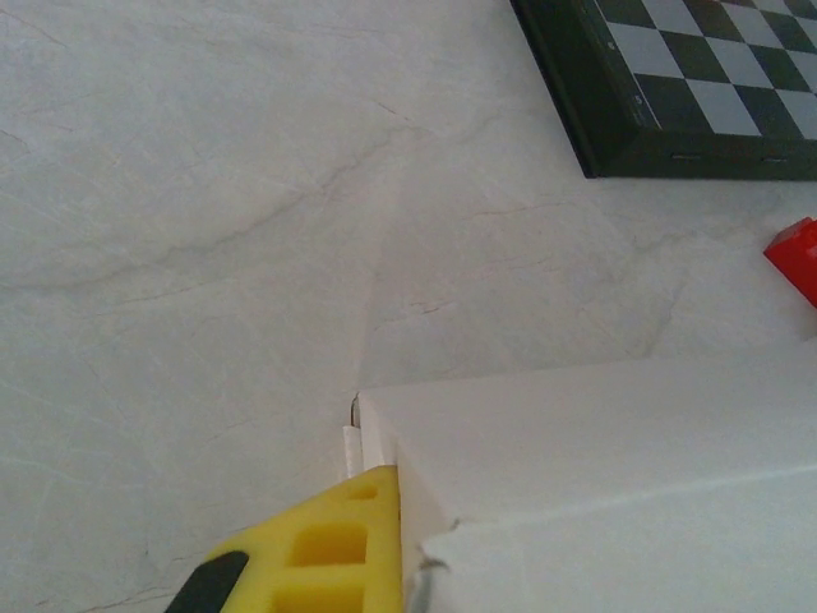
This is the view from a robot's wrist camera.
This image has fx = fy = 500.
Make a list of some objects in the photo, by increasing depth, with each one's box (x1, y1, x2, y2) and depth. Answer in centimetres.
1. black and white chessboard: [512, 0, 817, 179], 29.8 cm
2. red plastic block: [765, 217, 817, 308], 30.0 cm

